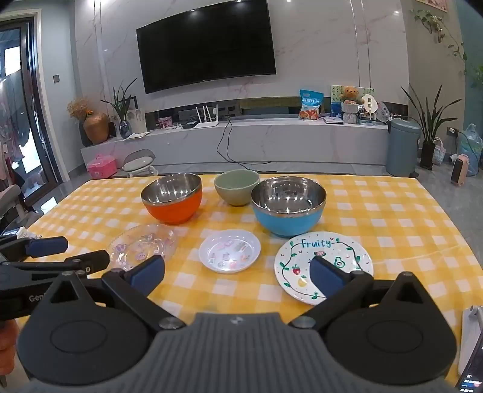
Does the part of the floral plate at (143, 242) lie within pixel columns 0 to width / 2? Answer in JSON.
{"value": "yes"}

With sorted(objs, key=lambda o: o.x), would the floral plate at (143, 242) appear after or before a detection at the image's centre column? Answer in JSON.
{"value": "before"}

